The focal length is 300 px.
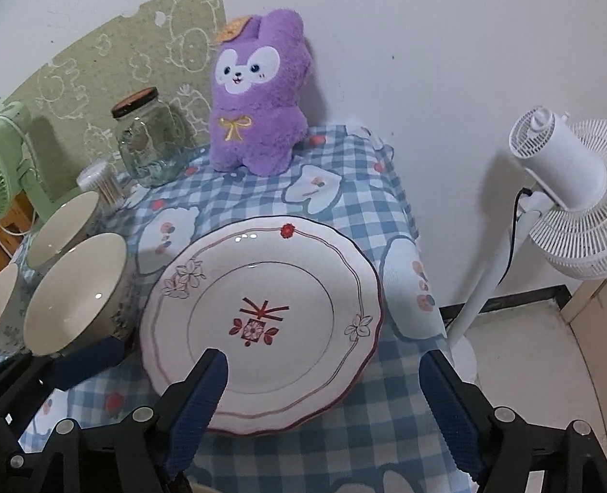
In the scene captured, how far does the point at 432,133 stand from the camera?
456mm

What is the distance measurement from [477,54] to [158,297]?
535 millimetres

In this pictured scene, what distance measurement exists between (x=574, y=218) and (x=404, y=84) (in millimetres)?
337

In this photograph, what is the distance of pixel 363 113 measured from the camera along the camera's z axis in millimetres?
437

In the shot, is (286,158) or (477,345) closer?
(286,158)

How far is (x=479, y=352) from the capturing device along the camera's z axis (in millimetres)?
837

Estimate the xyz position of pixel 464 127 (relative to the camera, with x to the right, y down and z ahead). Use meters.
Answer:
(0.277, -0.218, 0.440)

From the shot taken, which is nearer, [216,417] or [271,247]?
[216,417]

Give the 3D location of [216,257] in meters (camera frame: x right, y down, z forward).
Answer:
(-0.075, 0.009, 0.249)

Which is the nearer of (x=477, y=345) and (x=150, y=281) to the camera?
(x=150, y=281)

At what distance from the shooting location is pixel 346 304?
20.1 cm

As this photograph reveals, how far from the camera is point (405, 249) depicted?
0.25 metres

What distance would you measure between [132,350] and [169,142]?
0.29 metres

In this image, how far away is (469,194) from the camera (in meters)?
0.55

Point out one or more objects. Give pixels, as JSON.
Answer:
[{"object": "white standing fan", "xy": [581, 195]}]

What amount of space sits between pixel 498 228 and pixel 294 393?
0.68 metres

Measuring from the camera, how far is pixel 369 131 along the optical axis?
440mm

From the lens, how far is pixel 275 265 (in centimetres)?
25.0
